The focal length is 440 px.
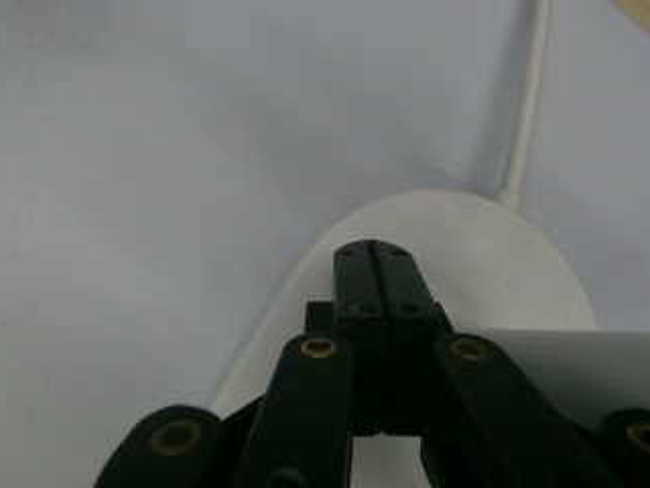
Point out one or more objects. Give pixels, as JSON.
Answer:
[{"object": "white cable", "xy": [527, 104]}]

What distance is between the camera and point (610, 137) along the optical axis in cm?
18.2

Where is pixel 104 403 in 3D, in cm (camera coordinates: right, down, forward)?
(-6.4, 4.6, 12.6)

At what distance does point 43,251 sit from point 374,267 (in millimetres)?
100

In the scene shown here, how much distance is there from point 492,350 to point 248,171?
0.10m

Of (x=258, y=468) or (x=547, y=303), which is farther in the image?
(x=547, y=303)

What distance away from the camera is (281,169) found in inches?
5.87

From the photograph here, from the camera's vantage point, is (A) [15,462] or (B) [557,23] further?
(B) [557,23]

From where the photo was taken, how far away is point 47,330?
126mm

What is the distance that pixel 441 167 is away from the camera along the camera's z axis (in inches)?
6.41

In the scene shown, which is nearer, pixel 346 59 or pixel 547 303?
pixel 547 303

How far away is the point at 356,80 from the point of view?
0.16 metres

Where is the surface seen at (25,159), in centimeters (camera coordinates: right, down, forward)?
(-9.1, -2.6, 13.3)

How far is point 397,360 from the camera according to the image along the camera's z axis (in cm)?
7.7

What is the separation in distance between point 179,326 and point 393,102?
108 millimetres

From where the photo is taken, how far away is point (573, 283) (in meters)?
0.14

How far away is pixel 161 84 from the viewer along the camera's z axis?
0.477 ft

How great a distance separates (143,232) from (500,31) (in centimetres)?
15.9
